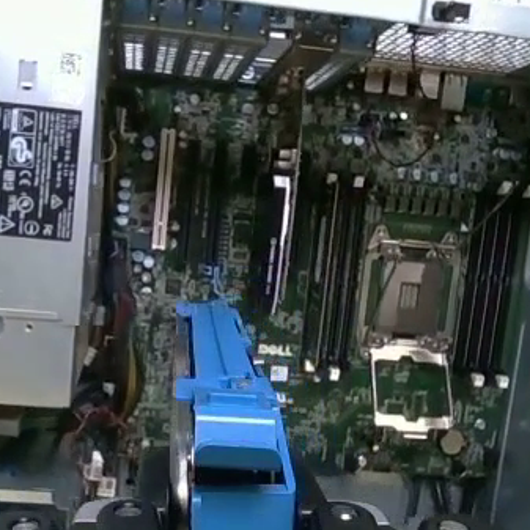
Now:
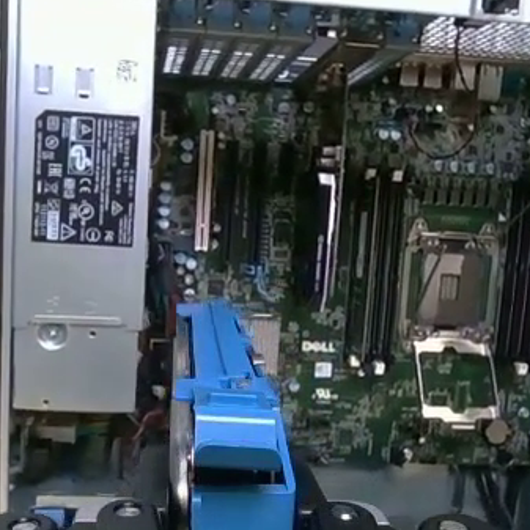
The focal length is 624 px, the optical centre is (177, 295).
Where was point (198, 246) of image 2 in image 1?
[156, 244]
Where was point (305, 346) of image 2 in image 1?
[262, 349]
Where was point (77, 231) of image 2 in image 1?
[16, 224]
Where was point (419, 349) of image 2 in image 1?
[375, 357]
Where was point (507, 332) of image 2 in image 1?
[465, 343]
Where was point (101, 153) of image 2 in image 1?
[42, 146]
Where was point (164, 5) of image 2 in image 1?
[116, 0]
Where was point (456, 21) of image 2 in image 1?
[410, 28]
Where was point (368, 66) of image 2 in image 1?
[327, 70]
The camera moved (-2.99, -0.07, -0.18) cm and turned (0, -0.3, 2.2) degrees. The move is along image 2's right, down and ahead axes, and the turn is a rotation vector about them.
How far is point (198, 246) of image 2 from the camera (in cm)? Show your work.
Match in image 1: (156, 244)
Lens distortion: small
Corrected for the turn = (156, 244) rotated by (0, 0.3, -2.2) degrees = (157, 245)
Disparity in x = 157 − 198 = -41 px
Pixels from centre = 157 − 177 = -20 px
Depth = (focal length × move right − pixels from centre × move ahead) ÷ disparity = (624 × (-2.99) − (-20) × (-0.18)) ÷ (-41) = (-1865.76 − 3.6) ÷ (-41) = -1869.36 ÷ (-41) = 45.6 cm
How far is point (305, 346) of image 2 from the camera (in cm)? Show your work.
Match in image 1: (262, 349)
Lens distortion: small
Corrected for the turn = (262, 349) rotated by (0, 0.3, -2.2) degrees = (267, 346)
Disparity in x = 267 − 305 = -38 px
Pixels from centre = 267 − 177 = 90 px
Depth = (focal length × move right − pixels from centre × move ahead) ÷ disparity = (624 × (-2.99) − 90 × (-0.18)) ÷ (-38) = (-1865.76 − (-16.2)) ÷ (-38) = -1849.56 ÷ (-38) = 48.7 cm
